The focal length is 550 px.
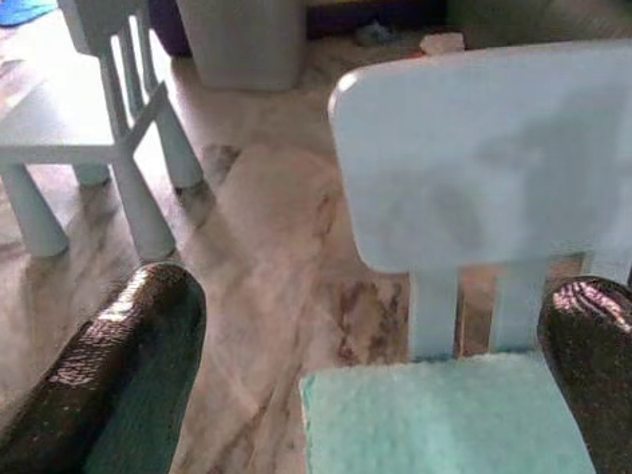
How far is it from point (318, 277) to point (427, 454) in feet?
2.190

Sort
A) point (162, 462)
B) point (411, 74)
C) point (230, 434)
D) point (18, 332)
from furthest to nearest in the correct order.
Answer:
point (18, 332) → point (230, 434) → point (411, 74) → point (162, 462)

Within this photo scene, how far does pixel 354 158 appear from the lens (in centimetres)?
44.0

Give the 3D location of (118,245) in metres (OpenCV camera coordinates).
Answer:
(-0.431, 0.021, 1.218)

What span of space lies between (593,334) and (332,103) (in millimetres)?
363

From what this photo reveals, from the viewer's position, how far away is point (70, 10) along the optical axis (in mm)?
793

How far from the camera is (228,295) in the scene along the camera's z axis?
43.47 inches

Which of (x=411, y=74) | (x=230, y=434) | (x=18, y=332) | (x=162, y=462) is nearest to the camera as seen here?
(x=162, y=462)

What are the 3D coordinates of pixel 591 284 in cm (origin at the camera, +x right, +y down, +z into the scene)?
(4.8, 0.8, 9.2)

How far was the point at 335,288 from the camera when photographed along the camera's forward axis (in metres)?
1.100

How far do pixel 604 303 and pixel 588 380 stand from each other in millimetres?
13

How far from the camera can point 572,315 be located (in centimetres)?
9.1

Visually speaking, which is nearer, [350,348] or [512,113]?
[512,113]

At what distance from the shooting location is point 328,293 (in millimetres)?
1092

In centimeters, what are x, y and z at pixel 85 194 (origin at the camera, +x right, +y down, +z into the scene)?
(-55.7, -10.1, 135.3)

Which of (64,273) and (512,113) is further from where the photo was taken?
(64,273)

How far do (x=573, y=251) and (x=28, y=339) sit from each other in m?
0.972

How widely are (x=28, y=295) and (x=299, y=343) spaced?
0.569m

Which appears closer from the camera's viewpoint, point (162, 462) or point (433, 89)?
point (162, 462)

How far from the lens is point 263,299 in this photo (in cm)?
109.1

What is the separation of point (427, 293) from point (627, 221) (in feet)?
0.655

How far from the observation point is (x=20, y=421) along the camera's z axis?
6.2 centimetres

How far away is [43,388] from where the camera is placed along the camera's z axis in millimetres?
67
